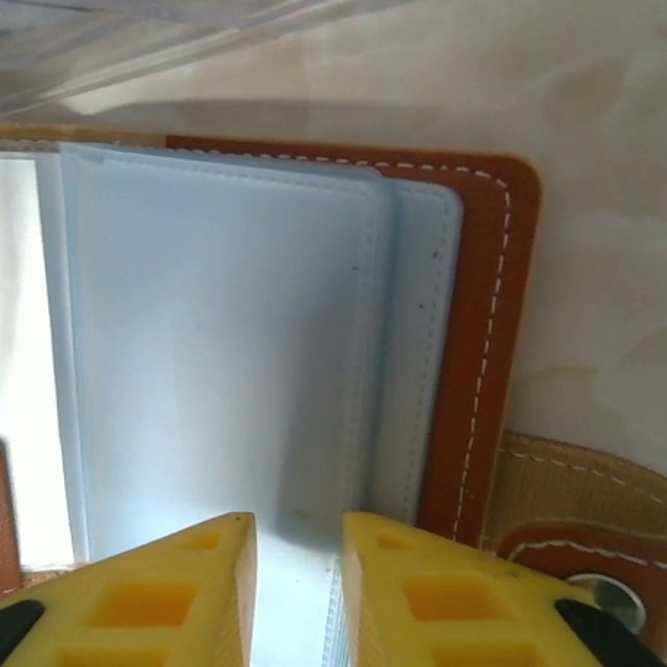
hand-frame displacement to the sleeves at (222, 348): 0 in left, 1 in up and 1 in forward.
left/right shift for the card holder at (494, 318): 1 in right.
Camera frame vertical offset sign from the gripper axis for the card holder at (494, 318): Up.
